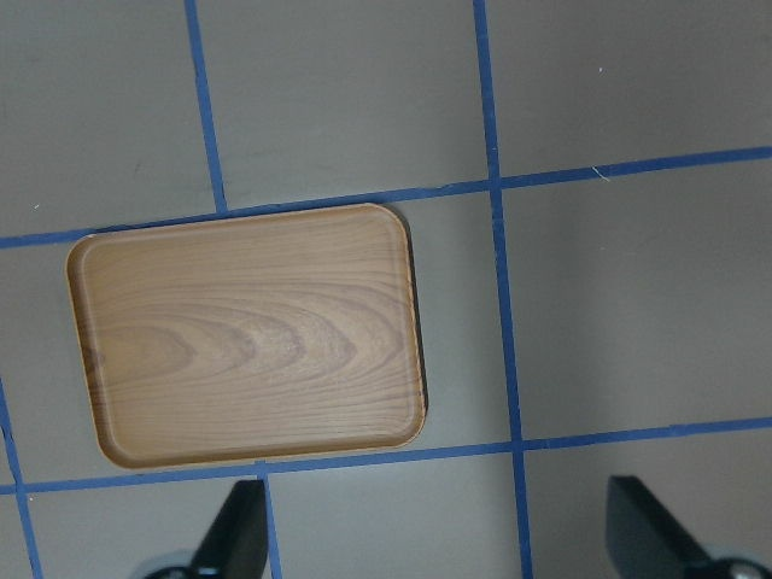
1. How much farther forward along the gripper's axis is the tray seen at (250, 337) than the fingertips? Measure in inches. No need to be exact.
14 in
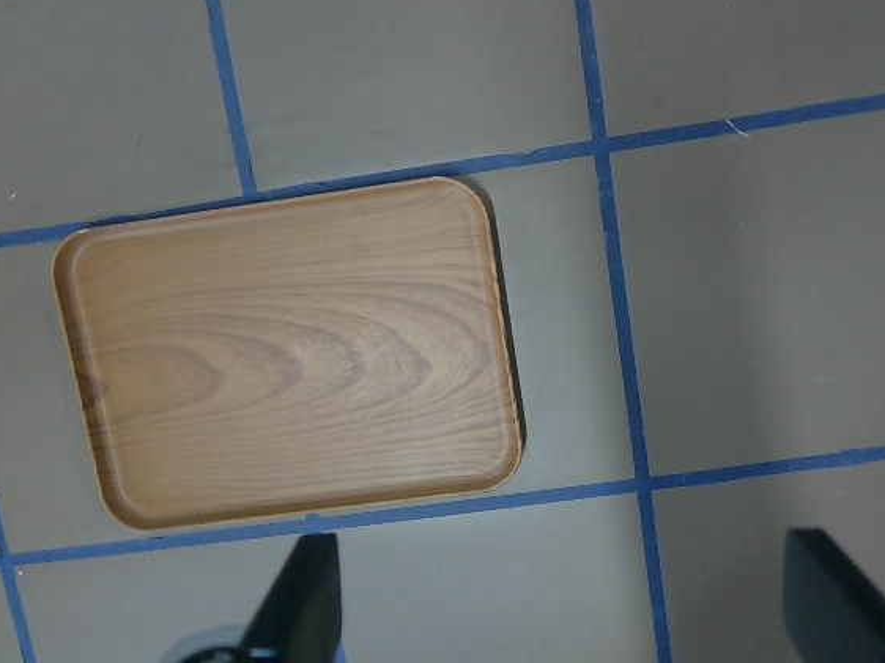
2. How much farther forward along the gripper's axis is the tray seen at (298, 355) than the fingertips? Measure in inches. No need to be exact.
14 in
